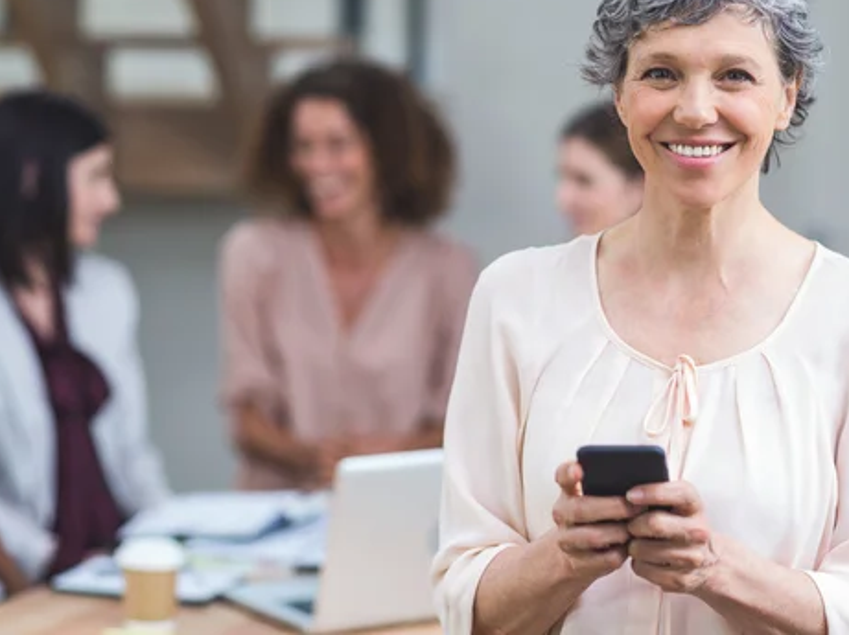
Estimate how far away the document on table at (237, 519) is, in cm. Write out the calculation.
Edge pixels: (134, 516), (320, 515)
Real size ≈ 33.7 cm
Apparent size = √((320 − 134)² + (516 − 515)²) = 186 px
Focal length ≈ 1740 px
Distance = focal length × real size / apparent size = 1740 × 33.7 / 186 = 315.3 cm
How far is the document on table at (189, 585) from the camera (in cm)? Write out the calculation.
Edge pixels: (53, 578), (243, 580)
Real size ≈ 30.1 cm
Apparent size = √((243 − 53)² + (580 − 578)²) = 190 px
Distance = focal length × real size / apparent size = 1740 × 30.1 / 190 = 275.7 cm
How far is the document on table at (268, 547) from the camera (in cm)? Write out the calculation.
Edge pixels: (184, 546), (327, 520)
Real size ≈ 24.8 cm
Apparent size = √((327 − 184)² + (546 − 520)²) = 145 px
Distance = focal length × real size / apparent size = 1740 × 24.8 / 145 = 297.6 cm
